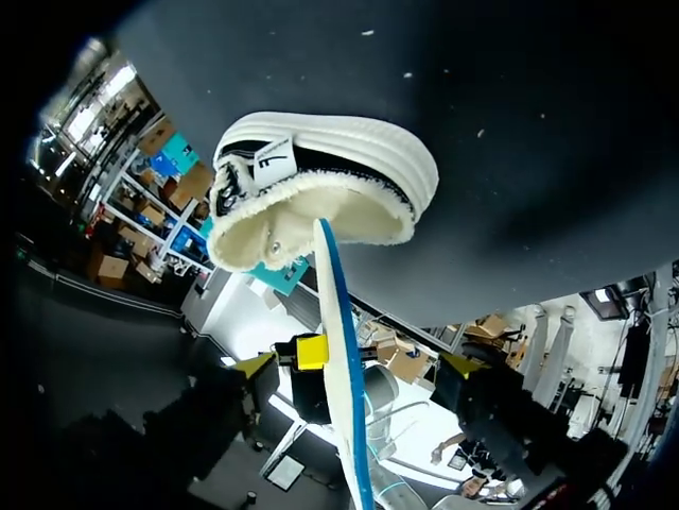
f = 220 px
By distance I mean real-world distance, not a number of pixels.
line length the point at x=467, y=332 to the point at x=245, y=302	3.47 meters.
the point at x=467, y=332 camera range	1.96 meters.
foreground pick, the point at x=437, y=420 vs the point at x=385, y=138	The point at x=385, y=138.
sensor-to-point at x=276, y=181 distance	0.13 meters.
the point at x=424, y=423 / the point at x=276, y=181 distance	3.61 meters.
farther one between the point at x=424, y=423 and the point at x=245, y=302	The point at x=245, y=302.
